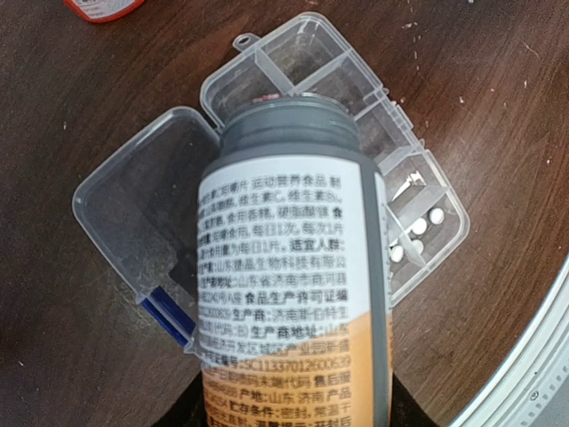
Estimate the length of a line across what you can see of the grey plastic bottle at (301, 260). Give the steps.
True size ≈ 4.3 cm
Opposite edges: (197, 260), (388, 260)
Size in the image = 388 − 197 = 191 px
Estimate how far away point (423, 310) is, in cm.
15.2
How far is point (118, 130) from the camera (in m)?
0.121
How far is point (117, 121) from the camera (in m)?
0.120
